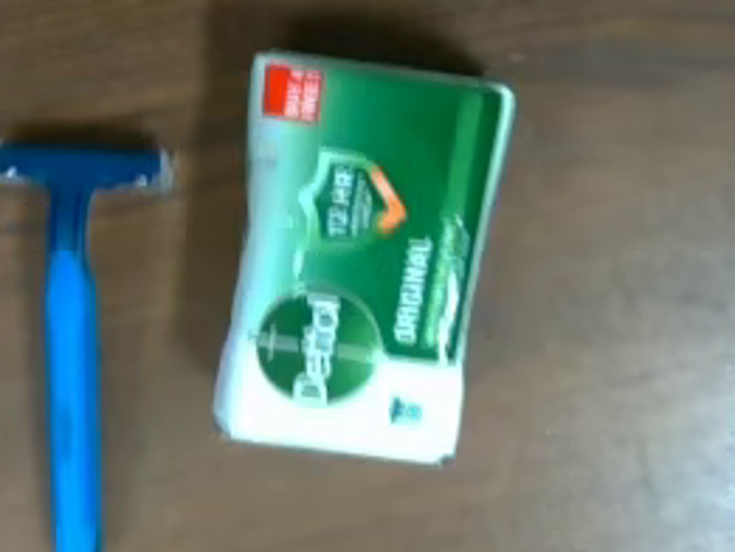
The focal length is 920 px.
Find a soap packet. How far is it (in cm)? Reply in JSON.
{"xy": [364, 260], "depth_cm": 19.7}
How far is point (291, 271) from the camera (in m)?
0.197
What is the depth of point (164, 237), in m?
0.225
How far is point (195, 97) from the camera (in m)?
0.219
